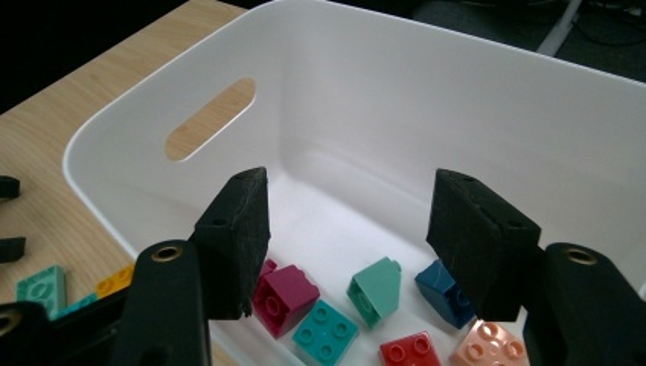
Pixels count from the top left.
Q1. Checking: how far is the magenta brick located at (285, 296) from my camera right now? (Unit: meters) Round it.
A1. Approximately 0.22 meters.

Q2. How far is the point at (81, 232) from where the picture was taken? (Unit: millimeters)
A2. Approximately 311 millimeters.

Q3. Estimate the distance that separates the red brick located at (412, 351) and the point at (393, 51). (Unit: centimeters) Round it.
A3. Approximately 18 centimeters.

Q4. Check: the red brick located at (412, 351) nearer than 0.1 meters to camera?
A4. No.

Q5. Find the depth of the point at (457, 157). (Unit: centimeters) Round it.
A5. Approximately 23 centimeters.

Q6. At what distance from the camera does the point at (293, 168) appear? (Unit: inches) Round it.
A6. Approximately 12 inches.

